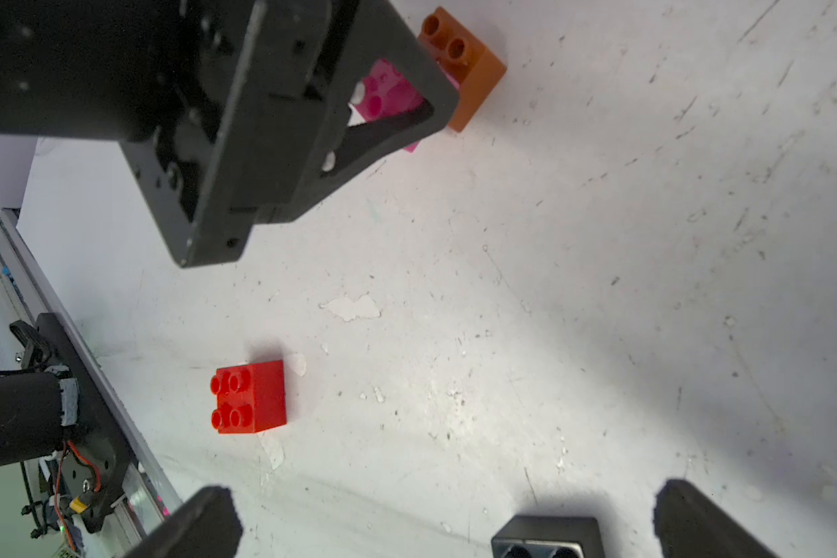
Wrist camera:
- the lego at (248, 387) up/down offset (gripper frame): 7.2 centimeters down
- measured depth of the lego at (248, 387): 22.9 centimeters
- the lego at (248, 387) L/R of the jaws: left
